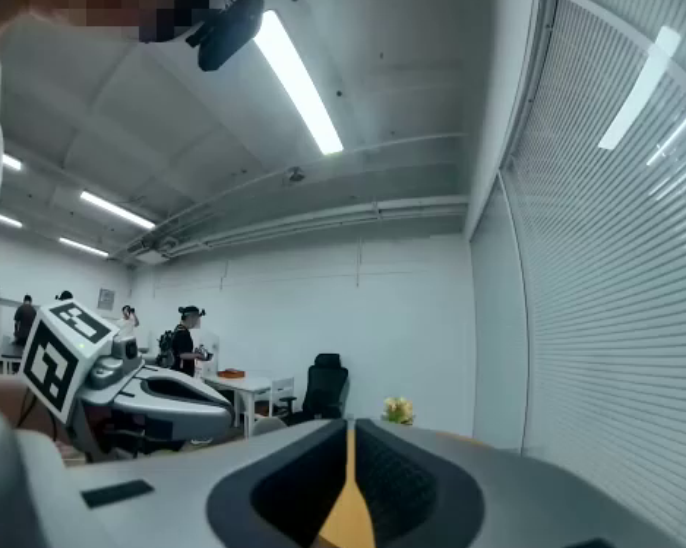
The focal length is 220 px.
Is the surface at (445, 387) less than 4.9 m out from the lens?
Yes.
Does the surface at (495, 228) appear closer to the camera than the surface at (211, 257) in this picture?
Yes.
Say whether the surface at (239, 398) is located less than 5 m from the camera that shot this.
Yes.
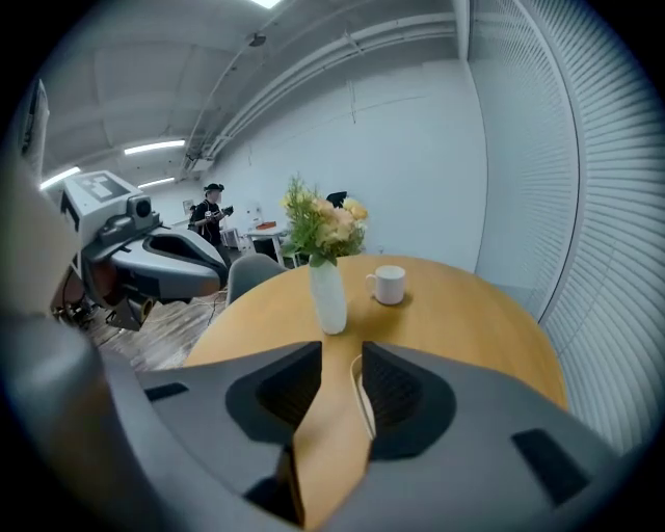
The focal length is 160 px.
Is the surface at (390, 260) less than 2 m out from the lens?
Yes.
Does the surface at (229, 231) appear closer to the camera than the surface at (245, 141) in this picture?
No.
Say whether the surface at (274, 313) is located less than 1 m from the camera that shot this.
Yes.
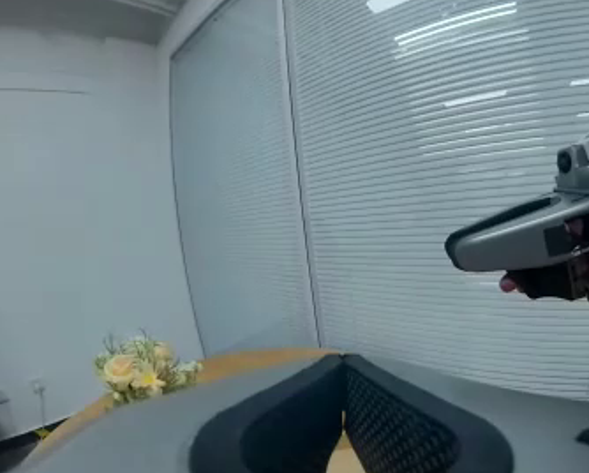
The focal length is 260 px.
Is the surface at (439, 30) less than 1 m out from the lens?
Yes.
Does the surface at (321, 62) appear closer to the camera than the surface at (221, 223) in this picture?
Yes.
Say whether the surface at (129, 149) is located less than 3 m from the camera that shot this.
Yes.
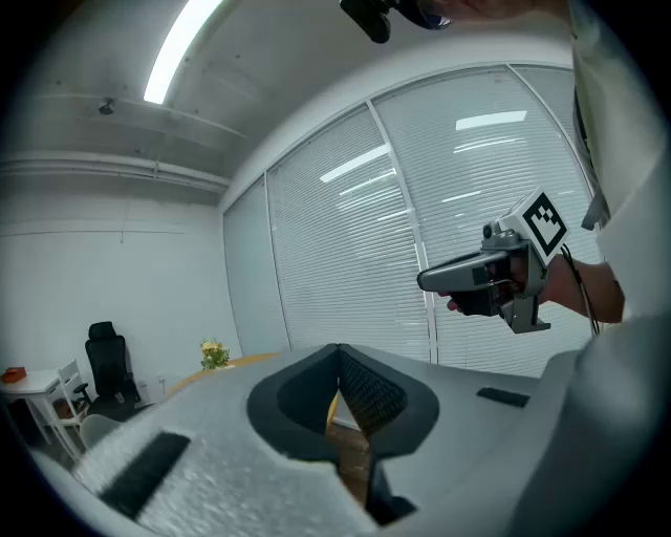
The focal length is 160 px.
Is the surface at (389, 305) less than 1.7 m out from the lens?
Yes.
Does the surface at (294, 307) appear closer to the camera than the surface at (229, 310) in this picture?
Yes.
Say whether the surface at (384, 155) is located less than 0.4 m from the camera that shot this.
No.
